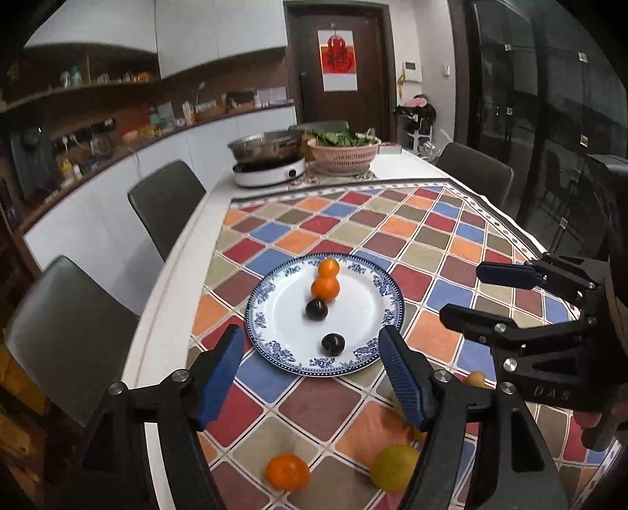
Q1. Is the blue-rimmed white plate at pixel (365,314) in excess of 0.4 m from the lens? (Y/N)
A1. N

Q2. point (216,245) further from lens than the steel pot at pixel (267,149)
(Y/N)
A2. N

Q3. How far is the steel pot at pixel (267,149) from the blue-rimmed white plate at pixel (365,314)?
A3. around 0.568 m

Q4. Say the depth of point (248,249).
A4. around 0.469 m

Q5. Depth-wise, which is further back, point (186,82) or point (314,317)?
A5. point (186,82)

